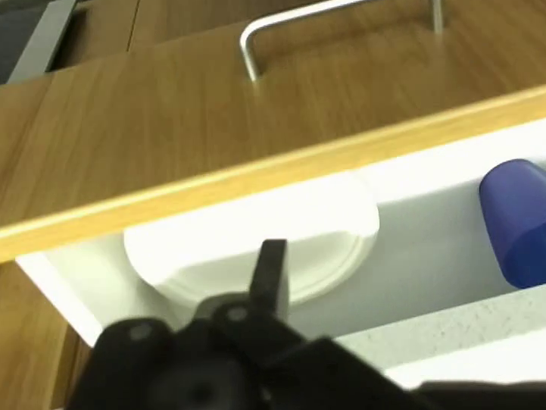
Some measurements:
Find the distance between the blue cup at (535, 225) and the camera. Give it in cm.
approximately 32.1 centimeters
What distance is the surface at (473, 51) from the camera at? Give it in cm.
approximately 25.6 centimeters
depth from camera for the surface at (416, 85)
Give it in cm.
approximately 24.8 centimeters
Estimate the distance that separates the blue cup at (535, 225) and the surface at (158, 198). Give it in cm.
approximately 22.1 centimeters
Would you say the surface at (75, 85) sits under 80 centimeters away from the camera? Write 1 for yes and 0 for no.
1
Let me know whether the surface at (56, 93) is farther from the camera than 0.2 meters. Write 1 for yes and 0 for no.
1
